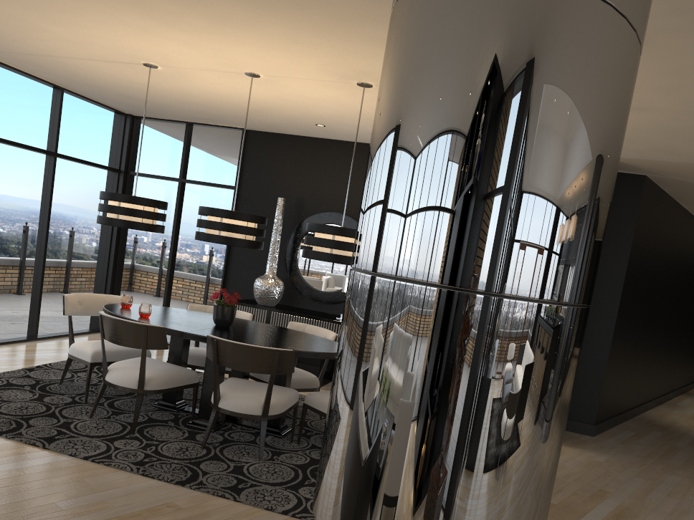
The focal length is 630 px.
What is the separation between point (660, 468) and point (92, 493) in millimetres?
4905

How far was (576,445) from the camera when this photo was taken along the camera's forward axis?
6061 mm

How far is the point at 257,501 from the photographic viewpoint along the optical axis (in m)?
3.53

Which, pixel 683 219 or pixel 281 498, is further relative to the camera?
pixel 683 219

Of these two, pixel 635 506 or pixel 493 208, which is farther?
pixel 635 506

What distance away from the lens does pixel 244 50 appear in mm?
4409

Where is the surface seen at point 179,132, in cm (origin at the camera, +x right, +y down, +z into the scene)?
(-204, -155, 785)

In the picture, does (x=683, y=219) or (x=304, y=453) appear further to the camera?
(x=683, y=219)

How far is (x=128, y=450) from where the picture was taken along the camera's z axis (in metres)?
4.02

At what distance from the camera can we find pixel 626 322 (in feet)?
22.5

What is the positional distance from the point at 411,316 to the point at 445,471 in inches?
12.4

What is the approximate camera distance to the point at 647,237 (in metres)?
6.98

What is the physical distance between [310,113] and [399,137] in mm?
4980

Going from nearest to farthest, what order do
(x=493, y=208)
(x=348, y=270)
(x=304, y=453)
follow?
1. (x=493, y=208)
2. (x=304, y=453)
3. (x=348, y=270)

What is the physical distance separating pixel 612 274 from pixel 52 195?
19.6ft

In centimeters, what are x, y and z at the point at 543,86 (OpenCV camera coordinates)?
(37, -32, 123)

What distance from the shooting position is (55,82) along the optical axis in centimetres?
661

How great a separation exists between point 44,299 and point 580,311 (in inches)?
269

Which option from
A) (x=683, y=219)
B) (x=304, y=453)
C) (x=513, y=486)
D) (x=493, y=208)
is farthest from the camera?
(x=683, y=219)

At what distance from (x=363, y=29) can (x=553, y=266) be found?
2.70 meters

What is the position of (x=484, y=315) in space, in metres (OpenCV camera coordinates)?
(0.27, 0.11, 1.23)

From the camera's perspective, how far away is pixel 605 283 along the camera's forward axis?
656 centimetres

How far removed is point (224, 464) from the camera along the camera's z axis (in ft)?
13.2
